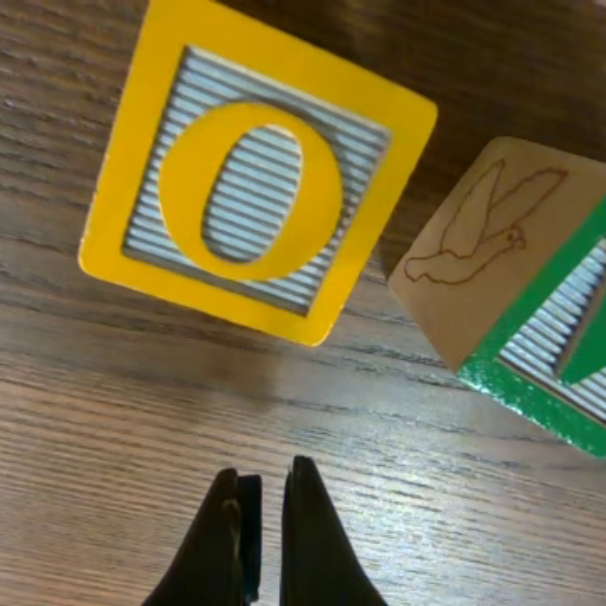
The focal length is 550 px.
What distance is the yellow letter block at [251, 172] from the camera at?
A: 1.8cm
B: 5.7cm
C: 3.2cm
B
